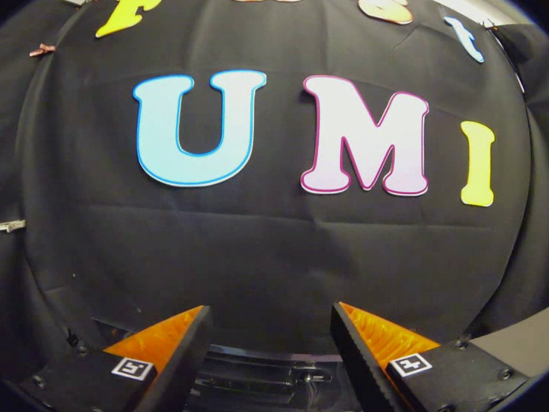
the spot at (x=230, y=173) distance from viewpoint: 0.538 m
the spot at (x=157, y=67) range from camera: 0.485 m
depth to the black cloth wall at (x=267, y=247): 0.560 m
